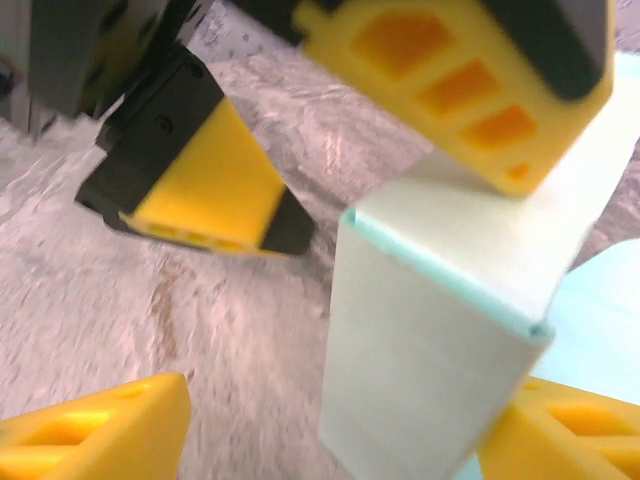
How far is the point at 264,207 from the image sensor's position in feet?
0.46

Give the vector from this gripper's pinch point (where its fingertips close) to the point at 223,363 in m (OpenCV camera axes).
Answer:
(-0.042, 0.017, 0.071)

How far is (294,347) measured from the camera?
6.76 inches

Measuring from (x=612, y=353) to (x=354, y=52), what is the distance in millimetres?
194

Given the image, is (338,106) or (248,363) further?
(338,106)

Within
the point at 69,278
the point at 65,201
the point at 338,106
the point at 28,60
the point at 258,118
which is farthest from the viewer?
the point at 338,106

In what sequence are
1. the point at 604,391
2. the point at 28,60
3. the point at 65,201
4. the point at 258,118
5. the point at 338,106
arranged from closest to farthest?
the point at 28,60 < the point at 604,391 < the point at 65,201 < the point at 258,118 < the point at 338,106

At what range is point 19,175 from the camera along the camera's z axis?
0.28 metres

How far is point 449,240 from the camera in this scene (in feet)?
0.21

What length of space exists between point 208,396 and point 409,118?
5.37 inches

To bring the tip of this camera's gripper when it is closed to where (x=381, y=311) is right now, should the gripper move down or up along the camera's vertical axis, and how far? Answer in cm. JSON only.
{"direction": "up", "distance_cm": 2.2}

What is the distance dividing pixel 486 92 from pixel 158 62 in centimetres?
10.9

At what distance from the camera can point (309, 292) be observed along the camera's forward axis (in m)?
0.20

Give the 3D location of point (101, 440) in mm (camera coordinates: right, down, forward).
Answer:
(-35, 32, 62)

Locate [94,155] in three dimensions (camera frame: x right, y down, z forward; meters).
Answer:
(-0.176, -0.066, 0.301)

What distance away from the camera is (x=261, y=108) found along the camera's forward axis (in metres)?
0.39

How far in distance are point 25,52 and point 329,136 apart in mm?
289

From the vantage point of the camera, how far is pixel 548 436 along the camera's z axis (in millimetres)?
61

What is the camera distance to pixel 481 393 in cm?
6.6

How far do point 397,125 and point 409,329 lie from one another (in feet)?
1.06

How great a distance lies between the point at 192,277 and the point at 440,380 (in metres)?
0.16

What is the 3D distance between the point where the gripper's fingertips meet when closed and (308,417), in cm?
6.3

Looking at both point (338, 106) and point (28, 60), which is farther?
point (338, 106)

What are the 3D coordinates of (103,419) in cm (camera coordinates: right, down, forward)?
(-4.0, 3.3, 7.0)

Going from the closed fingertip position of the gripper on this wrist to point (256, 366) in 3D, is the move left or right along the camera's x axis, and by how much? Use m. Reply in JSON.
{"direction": "left", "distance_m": 0.028}

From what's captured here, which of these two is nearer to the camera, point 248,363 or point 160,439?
point 160,439

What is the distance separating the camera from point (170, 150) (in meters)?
0.12
